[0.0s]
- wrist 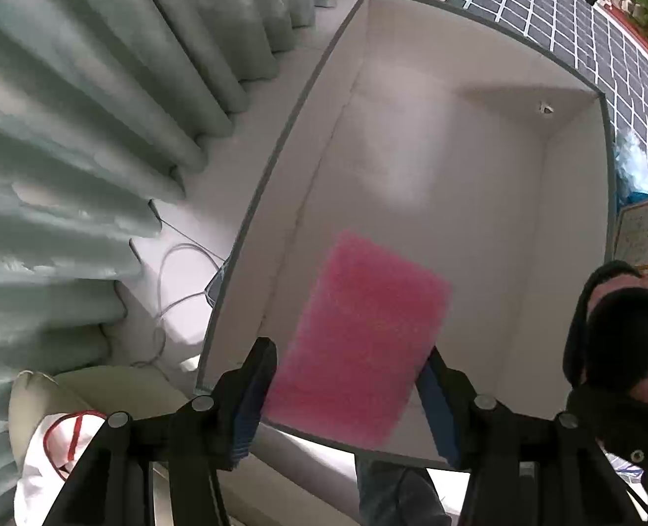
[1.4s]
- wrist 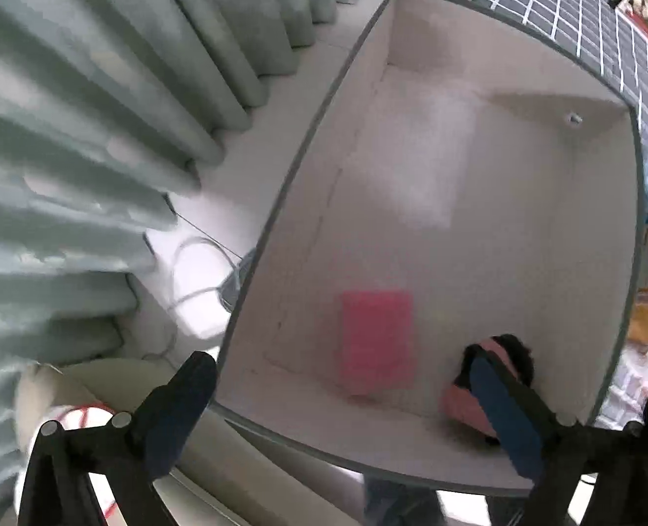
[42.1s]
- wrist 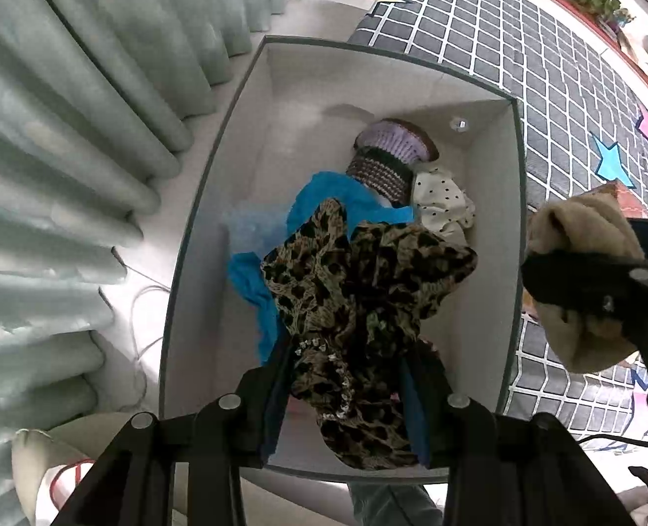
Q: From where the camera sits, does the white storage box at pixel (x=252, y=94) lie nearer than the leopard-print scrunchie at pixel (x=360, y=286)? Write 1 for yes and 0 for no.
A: 0
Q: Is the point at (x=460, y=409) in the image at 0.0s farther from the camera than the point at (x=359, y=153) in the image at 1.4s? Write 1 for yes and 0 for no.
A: 0
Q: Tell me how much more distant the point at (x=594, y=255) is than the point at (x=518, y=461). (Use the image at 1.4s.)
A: 3.6 inches
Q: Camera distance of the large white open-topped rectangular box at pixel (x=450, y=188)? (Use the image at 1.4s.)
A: 8.4 inches
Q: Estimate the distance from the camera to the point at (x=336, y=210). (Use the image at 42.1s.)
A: 4.3 inches
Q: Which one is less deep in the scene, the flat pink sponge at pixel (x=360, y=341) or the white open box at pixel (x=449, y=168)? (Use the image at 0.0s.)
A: the flat pink sponge
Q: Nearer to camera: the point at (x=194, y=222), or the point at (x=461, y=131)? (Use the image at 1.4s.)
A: the point at (x=461, y=131)
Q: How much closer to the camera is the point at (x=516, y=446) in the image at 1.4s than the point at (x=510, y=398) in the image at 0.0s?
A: 4.6 inches
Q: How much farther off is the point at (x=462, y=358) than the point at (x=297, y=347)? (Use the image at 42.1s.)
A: 4.3 inches
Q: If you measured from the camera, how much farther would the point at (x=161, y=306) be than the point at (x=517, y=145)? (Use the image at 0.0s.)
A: 22.7 inches
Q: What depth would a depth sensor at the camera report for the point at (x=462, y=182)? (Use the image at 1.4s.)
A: 8.4 inches
